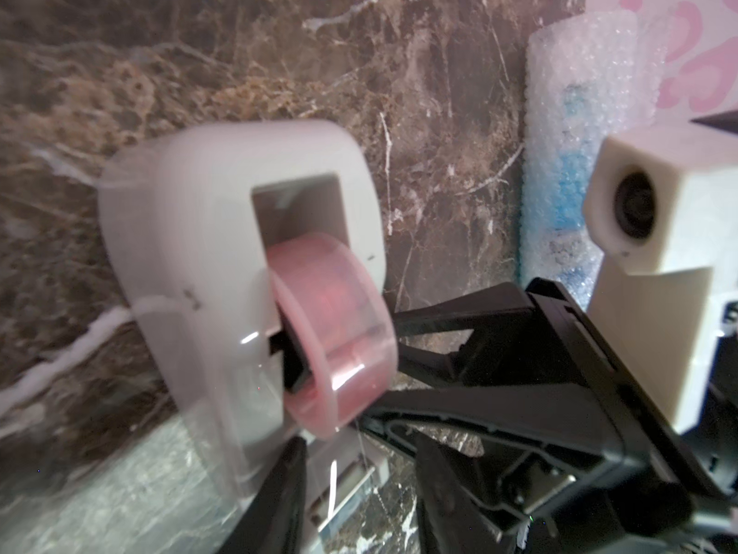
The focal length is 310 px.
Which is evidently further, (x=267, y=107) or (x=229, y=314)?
(x=267, y=107)

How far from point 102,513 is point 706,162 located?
6.94 inches

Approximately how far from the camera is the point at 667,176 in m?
0.075

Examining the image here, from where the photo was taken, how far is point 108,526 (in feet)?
0.286

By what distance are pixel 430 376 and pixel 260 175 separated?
0.432ft

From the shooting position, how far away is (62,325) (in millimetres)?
75

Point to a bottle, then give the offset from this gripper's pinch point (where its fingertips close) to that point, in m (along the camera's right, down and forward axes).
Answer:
(567,201), offset (0.171, -0.110, 0.173)

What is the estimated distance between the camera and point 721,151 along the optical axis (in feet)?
0.242

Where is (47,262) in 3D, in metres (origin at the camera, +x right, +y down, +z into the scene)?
(-0.078, -0.003, 0.072)

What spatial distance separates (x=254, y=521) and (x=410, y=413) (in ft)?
0.191

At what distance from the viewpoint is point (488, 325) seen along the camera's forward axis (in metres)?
0.140

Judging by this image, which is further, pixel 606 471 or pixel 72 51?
pixel 606 471

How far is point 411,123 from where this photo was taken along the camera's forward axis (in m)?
0.166

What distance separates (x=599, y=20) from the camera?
22.7 centimetres

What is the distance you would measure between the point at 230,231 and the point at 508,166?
273mm

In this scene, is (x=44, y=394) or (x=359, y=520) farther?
(x=359, y=520)

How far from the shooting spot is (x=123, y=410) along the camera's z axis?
0.087 metres

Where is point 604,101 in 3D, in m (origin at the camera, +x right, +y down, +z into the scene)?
(0.182, -0.127, 0.245)
